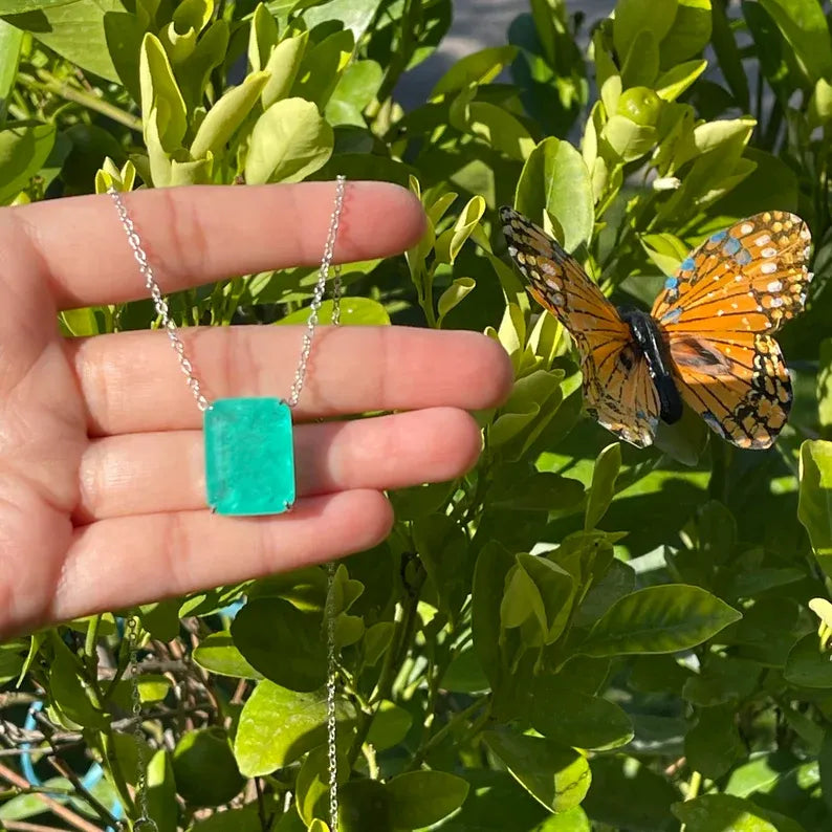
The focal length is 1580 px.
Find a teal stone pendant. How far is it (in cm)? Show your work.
Position in the image: (249, 456)
Edge pixels: (246, 398), (252, 515)
Size in the image = √((252 - 246)² + (515 - 398)²) = 117 px
Physical size ≈ 2.0 cm
Depth = focal length × physical size / size in the image = 1580 × 2.0 / 117 = 27.0 cm
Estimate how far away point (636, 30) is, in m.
0.285
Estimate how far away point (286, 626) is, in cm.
26.1
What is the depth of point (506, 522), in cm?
28.1
